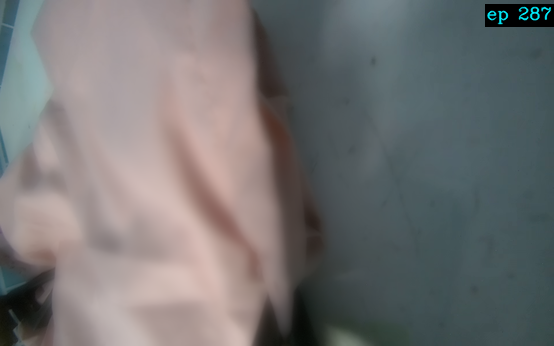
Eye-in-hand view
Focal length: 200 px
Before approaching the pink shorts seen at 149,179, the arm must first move 6.0 cm to the left and 4.7 cm up.
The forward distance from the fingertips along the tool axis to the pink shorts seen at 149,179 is 2.0 cm.
